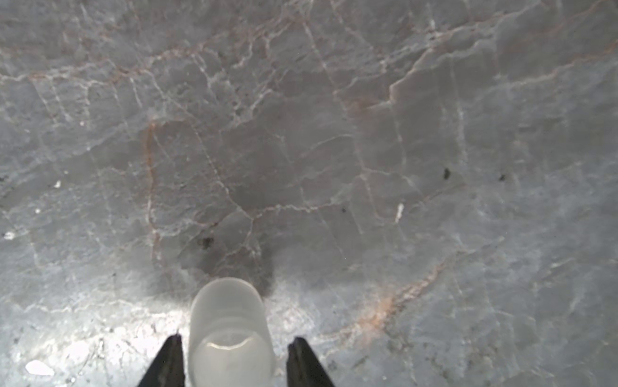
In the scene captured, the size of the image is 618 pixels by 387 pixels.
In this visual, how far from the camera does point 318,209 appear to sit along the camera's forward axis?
0.11 metres

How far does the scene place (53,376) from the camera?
0.10m

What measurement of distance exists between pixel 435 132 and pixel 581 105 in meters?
0.05

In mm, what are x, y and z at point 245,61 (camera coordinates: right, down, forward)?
(-20, -38, 92)

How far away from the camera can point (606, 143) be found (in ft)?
0.45

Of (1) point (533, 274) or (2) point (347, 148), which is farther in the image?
(1) point (533, 274)

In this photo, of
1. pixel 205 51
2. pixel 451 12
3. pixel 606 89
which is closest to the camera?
pixel 205 51

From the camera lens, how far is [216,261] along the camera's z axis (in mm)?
105

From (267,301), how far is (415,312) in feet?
0.19

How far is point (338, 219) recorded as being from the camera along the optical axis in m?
0.12

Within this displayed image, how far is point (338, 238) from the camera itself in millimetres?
117

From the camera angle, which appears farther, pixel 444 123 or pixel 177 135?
pixel 444 123

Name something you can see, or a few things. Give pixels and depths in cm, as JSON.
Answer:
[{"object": "small translucent cap", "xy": [229, 356], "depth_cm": 8.6}]

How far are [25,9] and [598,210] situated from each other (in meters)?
0.20

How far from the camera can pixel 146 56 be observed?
8.3 cm

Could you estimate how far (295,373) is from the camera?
98 mm

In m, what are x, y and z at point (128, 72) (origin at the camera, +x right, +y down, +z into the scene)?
(-0.053, -0.033, 0.082)

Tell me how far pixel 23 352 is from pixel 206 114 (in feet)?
0.32
